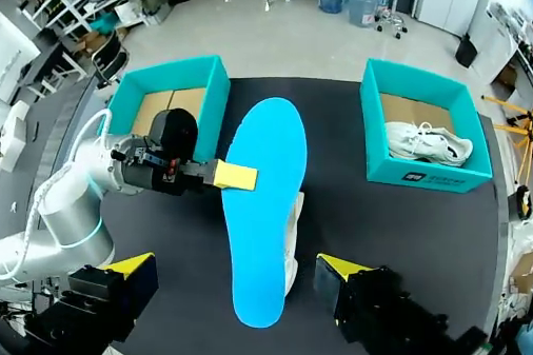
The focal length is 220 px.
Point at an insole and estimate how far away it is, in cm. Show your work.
Position in the image: (259, 202)
Edge pixels: (222, 206), (290, 216)
Apparent size = √((290 - 222)² + (216 - 206)²) = 69 px
True size ≈ 7.1 cm
Depth = focal length × true size / apparent size = 220 × 7.1 / 69 = 22.6 cm
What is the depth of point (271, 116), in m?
0.240
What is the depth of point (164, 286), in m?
0.532
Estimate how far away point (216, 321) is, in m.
0.470
